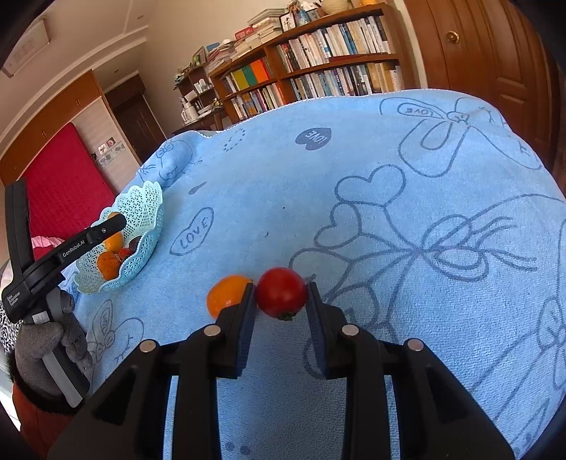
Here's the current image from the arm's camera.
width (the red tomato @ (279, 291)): 1.1 inches
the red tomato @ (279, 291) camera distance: 4.3 inches
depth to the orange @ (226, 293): 5.8 inches
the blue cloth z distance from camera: 6.1 inches
